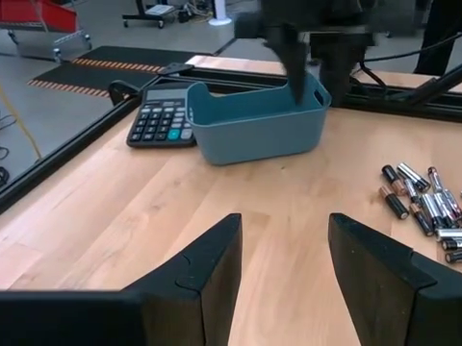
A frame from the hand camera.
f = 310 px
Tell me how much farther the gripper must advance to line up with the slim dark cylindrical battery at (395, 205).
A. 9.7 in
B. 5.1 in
A

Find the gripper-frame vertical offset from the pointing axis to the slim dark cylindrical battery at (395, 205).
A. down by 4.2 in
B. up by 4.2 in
A

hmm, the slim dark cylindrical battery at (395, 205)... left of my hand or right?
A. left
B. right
B

